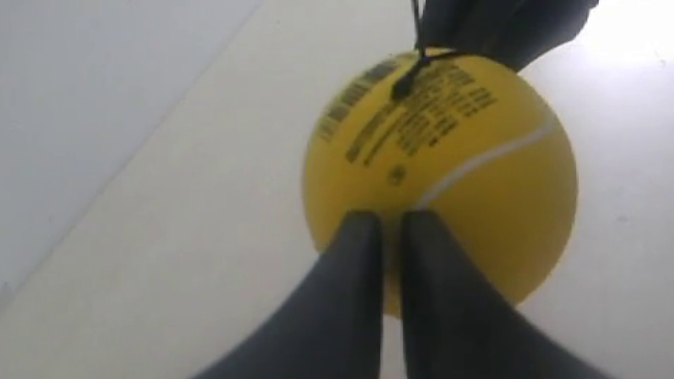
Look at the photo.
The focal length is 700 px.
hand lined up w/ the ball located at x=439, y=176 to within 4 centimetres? Yes.
